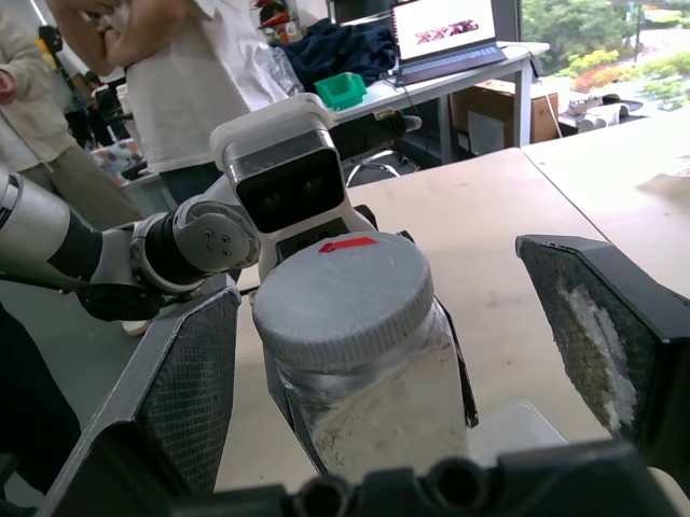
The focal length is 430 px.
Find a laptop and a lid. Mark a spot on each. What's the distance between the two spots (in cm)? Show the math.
Laptop: pixel (444, 37), depth: about 138.4 cm
Lid: pixel (346, 298), depth: about 9.2 cm
Offset in the image plane: about 81.2 cm
Depth offset = 138.4 - 9.2 = 129.2 cm
Straight-line distance = sqrt(offset in the image plane^2 + depth offset^2) = sqrt(81.2^2 + 129.2^2) = 152.6 cm
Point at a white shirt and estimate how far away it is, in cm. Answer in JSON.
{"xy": [188, 91], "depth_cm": 95.8}
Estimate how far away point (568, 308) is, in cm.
8.1
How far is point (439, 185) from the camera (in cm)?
58.4
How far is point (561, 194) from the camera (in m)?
0.501
